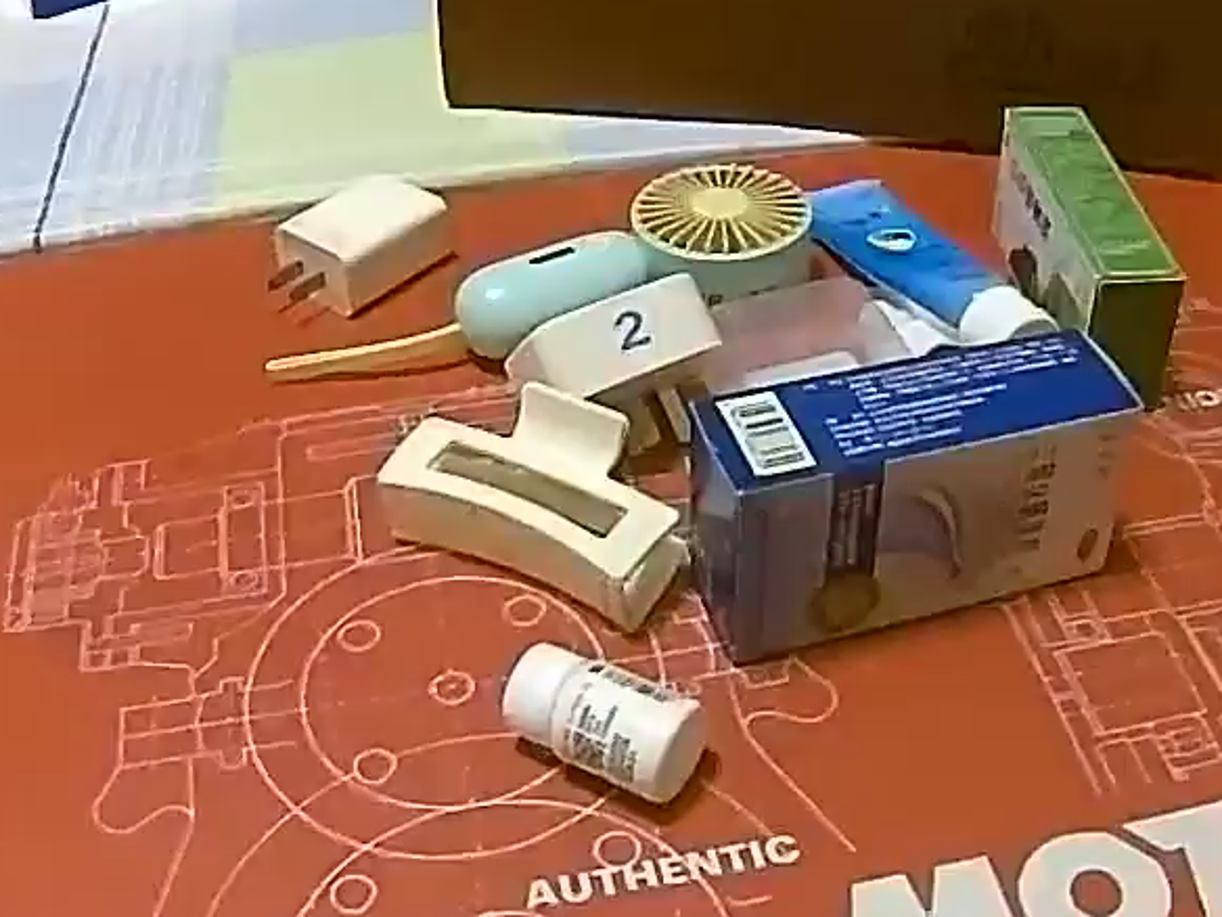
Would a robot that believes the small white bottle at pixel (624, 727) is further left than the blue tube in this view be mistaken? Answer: no
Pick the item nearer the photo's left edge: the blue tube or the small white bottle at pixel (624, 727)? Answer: the small white bottle
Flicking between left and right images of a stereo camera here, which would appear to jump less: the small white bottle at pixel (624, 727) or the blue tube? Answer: the blue tube
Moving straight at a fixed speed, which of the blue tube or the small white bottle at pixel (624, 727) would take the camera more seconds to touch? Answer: the blue tube
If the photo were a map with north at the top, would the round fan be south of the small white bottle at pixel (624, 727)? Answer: no
